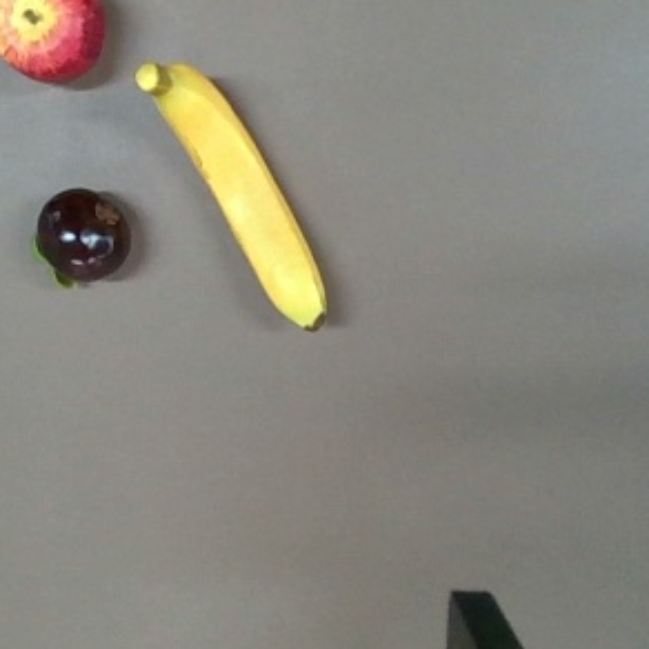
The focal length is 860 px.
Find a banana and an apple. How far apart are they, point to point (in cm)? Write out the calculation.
Banana: pixel (236, 192), depth ≈ 53.3 cm
Apple: pixel (47, 21), depth ≈ 51.1 cm
Difference across the image ≈ 15.0 cm
Depth difference = 53.3 − 51.1 = 2.2 cm
Straight-line distance = √(difference across the image² + depth difference²) = √(15.0² + 2.2²) = 15.2 cm
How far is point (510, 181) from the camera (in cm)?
56.5
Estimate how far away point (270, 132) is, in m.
0.572
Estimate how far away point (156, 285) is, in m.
0.594
